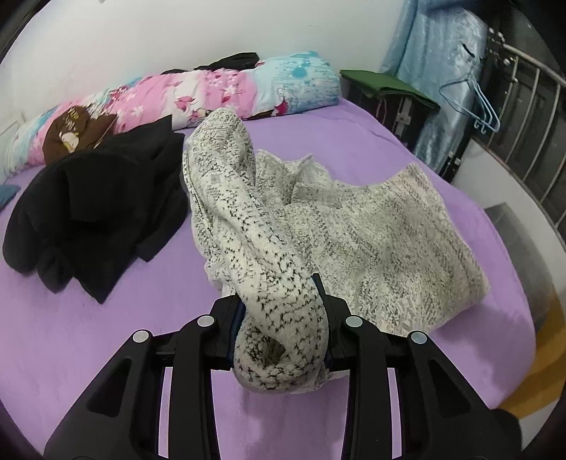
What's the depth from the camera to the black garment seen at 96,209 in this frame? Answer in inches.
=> I'd estimate 10.9 inches.
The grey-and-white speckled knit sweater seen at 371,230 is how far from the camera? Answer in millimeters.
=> Its depth is about 301 millimeters.
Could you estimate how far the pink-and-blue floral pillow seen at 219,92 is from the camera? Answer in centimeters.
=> Depth: 66.7 centimeters.
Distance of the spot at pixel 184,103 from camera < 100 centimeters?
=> Yes.
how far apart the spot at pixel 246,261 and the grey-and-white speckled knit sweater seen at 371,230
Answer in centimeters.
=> Approximately 26.7 centimeters.
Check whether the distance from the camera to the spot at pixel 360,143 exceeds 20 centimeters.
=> Yes.
